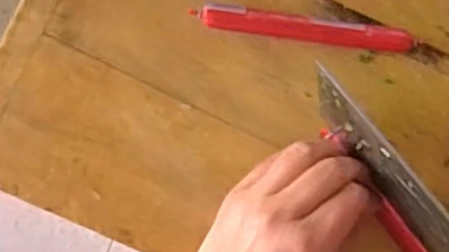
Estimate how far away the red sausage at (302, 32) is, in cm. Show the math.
Edge pixels: (190, 13), (415, 44)
Real size: about 14.6 cm
Size in the image = sqrt((415 - 190)^2 + (44 - 13)^2) = 227 px
Focal length: about 670 px
Depth = focal length * real size / size in the image = 670 * 14.6 / 227 = 43.1 cm
